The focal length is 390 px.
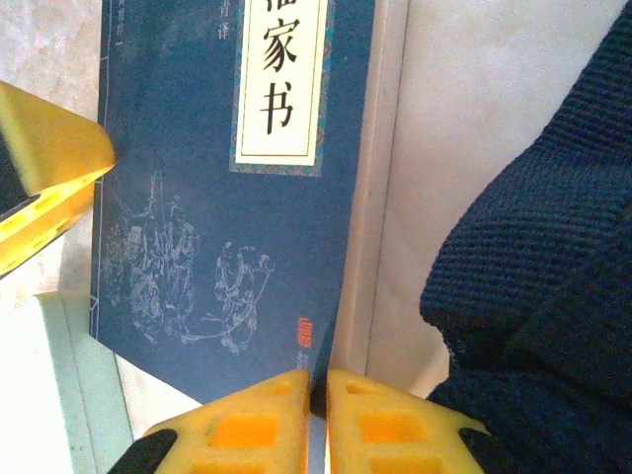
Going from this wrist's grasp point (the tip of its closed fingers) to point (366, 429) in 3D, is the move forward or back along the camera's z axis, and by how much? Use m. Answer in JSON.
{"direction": "back", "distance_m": 0.024}

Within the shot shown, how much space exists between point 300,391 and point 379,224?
0.040 meters

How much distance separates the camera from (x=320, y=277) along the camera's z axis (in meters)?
0.091

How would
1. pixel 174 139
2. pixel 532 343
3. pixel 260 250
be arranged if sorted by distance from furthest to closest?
1. pixel 174 139
2. pixel 260 250
3. pixel 532 343

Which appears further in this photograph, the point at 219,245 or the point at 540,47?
the point at 219,245

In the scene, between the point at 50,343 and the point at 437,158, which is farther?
the point at 50,343

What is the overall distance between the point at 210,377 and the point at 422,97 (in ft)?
0.323

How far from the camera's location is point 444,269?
0.071 m

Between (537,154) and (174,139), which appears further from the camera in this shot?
(174,139)

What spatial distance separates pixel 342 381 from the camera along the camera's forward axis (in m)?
0.081

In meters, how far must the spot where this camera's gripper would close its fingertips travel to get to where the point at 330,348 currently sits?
0.012

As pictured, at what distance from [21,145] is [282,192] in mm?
74

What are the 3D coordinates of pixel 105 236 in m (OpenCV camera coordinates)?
(-0.085, -0.002, 0.155)

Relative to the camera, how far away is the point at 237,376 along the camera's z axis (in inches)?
4.39

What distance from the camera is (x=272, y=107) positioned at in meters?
0.099

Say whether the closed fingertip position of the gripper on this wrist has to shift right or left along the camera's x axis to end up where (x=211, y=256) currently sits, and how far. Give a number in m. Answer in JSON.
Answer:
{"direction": "left", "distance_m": 0.032}

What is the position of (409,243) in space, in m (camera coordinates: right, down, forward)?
(0.022, 0.001, 0.091)

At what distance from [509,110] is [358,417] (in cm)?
6.6

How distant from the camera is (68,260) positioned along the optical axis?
7.90 inches

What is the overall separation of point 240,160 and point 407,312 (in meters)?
0.059

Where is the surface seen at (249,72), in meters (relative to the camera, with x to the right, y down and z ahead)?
(-0.018, -0.045, 0.103)

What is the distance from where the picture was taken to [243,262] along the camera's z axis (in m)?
0.108

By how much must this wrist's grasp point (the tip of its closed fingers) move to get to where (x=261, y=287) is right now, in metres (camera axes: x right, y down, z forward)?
(-0.015, -0.023, 0.011)

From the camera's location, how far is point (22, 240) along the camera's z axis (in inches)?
5.49

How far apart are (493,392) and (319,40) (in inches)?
3.15

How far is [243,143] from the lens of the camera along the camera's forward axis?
0.346 ft

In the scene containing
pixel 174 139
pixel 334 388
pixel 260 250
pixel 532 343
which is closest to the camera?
pixel 532 343
